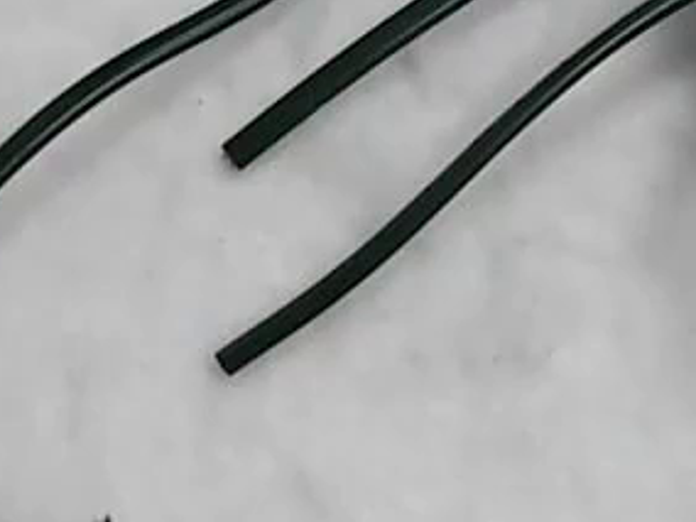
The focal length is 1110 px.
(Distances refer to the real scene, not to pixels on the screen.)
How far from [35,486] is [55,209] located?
0.125ft

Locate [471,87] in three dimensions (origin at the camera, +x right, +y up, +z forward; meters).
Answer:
(0.016, 0.023, 0.157)

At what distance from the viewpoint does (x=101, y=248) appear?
149 mm

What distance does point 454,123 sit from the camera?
156 millimetres

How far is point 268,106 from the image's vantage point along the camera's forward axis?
0.511 ft

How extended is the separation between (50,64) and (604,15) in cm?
7.6

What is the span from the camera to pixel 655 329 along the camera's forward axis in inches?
5.86

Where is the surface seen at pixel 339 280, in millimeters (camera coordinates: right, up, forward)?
(-1, -3, 146)

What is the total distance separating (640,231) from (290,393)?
0.049 m

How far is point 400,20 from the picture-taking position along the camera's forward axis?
0.156 metres

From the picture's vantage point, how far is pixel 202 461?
142 millimetres

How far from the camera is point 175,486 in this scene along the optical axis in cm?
14.1

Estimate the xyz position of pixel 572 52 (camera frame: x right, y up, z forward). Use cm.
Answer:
(2.9, 2.8, 15.9)

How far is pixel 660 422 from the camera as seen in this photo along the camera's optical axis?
0.478 ft

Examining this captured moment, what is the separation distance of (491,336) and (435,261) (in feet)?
0.040

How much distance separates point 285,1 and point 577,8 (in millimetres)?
39

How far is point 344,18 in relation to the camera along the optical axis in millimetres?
159

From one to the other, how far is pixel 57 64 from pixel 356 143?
0.044 meters
